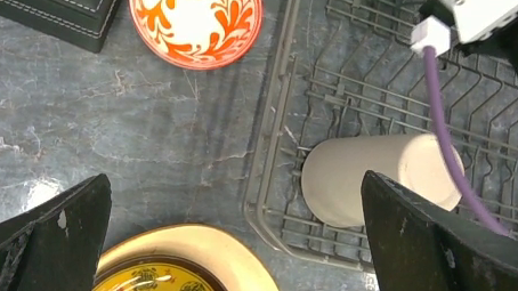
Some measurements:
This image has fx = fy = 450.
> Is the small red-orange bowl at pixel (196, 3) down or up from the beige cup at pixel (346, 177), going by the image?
up
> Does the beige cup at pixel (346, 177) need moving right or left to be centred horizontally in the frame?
left
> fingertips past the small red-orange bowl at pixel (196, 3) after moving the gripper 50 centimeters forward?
yes
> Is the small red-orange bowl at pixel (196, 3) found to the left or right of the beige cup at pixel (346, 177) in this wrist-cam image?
left
